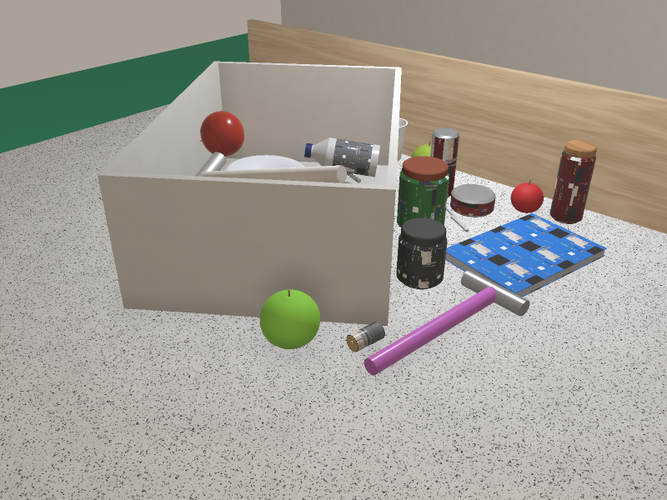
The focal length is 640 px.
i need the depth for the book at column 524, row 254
From the viewpoint of this photo, the book at column 524, row 254 is 42.9 inches away.

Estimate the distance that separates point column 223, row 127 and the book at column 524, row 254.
The distance separating point column 223, row 127 and the book at column 524, row 254 is roughly 22.0 inches.

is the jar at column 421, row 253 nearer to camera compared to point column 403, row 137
yes

